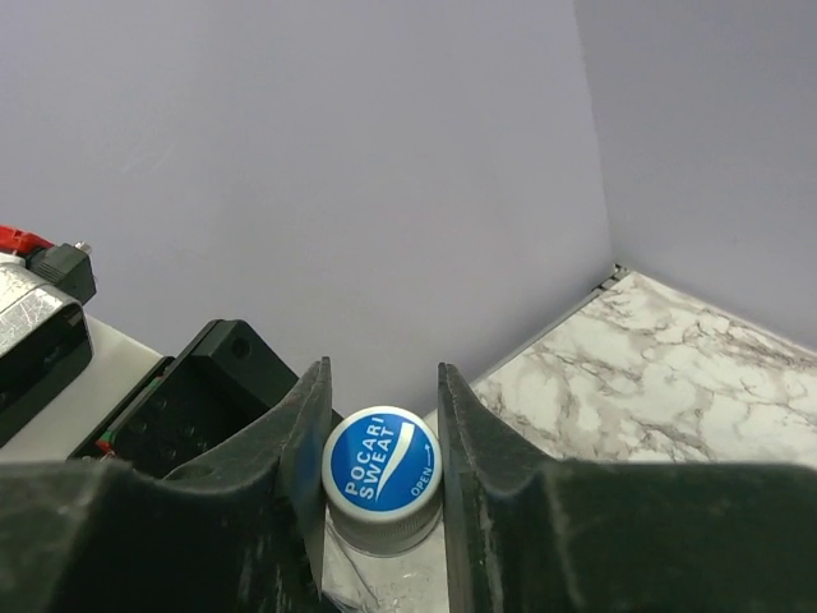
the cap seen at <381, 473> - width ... 0.026 metres
